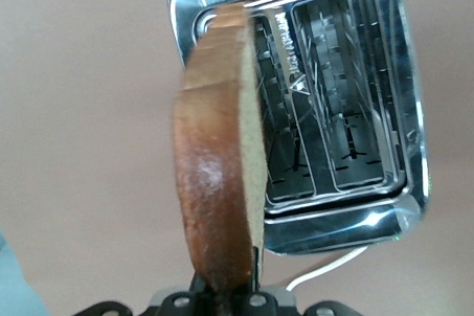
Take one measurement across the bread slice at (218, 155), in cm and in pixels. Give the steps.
Real span ≈ 9.8 cm
Opposite edges: (208, 31), (231, 292)
Span in the image = sqrt((231 - 208)^2 + (292 - 31)^2) = 262 px
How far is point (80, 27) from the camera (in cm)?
46.7
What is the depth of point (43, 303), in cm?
63.5
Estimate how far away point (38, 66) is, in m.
0.49
